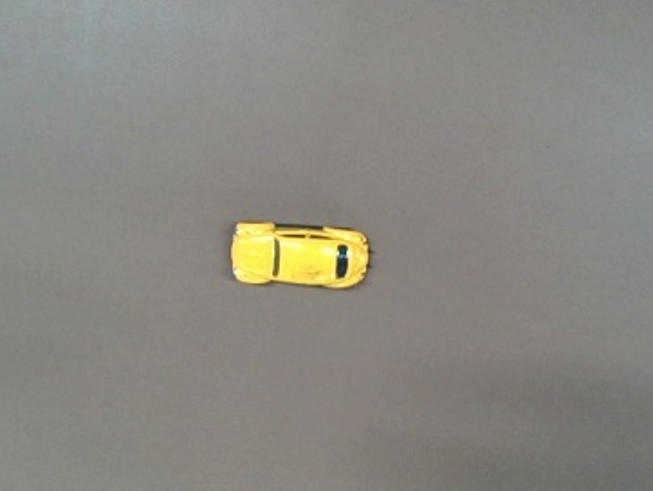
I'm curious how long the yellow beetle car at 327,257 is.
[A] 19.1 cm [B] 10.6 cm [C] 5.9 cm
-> [B] 10.6 cm
